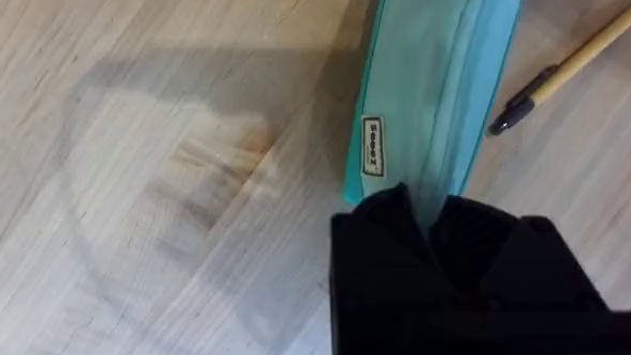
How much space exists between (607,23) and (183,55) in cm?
29.8

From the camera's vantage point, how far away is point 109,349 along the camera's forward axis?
0.249 meters

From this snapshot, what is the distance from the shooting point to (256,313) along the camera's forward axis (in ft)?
0.862

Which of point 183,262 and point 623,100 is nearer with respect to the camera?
point 183,262

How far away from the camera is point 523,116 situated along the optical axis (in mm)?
279

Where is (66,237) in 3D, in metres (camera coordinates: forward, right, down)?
(0.236, -0.150, 0.036)

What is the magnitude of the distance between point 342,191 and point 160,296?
136 millimetres

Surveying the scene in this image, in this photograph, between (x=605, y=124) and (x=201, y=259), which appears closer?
(x=201, y=259)

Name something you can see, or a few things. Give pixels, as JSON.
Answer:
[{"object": "small sewn label", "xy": [375, 146]}, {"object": "bag", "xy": [432, 89]}]

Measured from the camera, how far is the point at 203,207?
0.247 m

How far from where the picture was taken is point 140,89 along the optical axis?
232 millimetres

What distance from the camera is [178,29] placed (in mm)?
232

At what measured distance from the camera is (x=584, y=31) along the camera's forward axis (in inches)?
10.96

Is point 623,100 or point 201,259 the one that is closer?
point 201,259

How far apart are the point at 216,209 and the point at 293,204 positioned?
0.161ft

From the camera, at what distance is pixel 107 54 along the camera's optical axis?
0.745 feet

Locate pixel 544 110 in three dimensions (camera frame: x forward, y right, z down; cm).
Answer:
(28.1, 16.7, -4.9)

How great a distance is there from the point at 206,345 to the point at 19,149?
16.4cm
